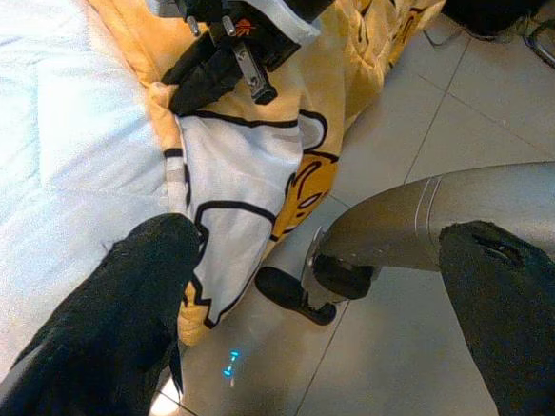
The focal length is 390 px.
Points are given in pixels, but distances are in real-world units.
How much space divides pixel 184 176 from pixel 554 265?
213mm

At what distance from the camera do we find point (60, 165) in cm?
21.7

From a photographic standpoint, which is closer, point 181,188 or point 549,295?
point 549,295

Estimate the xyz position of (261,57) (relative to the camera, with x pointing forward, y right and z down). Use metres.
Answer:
(0.223, -0.009, -0.087)

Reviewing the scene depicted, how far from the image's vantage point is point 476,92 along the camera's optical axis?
1.082 meters

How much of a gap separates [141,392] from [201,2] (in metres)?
0.162

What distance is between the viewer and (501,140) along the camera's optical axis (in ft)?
3.433

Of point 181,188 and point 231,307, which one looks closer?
point 181,188

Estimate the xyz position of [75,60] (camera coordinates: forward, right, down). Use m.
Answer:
(0.241, -0.125, -0.092)

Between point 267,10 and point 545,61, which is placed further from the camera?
point 545,61

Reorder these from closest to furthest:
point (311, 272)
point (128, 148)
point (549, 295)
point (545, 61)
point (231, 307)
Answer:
point (549, 295)
point (128, 148)
point (231, 307)
point (311, 272)
point (545, 61)

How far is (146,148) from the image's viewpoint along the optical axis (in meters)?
0.240

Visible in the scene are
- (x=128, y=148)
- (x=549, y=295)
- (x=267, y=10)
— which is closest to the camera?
(x=549, y=295)

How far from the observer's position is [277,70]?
0.275 m

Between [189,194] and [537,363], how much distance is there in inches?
8.49

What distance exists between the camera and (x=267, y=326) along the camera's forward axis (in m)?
0.761

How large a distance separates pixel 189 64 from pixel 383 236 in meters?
0.243

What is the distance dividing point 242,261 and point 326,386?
1.784ft

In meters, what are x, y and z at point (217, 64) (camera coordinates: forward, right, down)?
(0.227, -0.035, -0.084)

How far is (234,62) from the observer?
22.3cm

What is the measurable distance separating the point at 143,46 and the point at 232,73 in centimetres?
6.7

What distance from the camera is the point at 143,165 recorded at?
0.237m

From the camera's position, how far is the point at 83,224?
214mm
